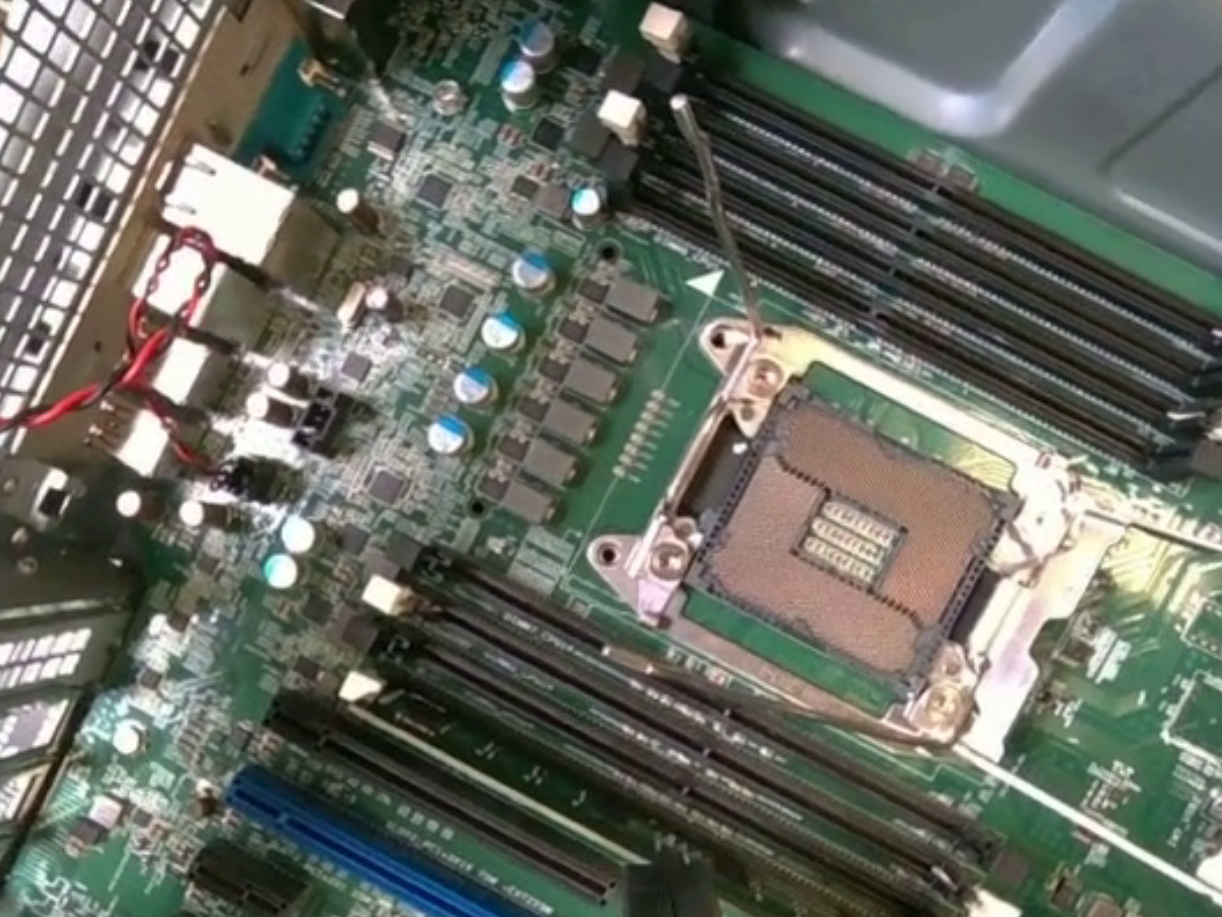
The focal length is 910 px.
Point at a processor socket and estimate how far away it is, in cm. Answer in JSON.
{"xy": [848, 529], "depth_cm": 21.0}
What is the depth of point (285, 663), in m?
0.218
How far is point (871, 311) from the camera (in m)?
0.203
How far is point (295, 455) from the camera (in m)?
0.217
